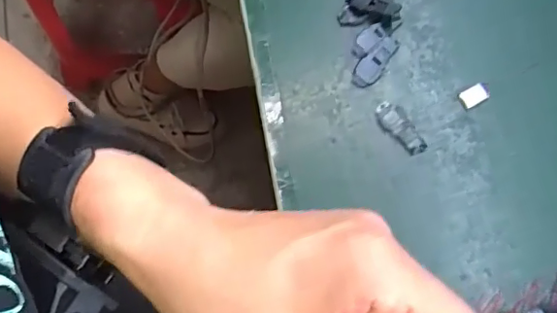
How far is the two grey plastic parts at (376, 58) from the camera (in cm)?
36.5
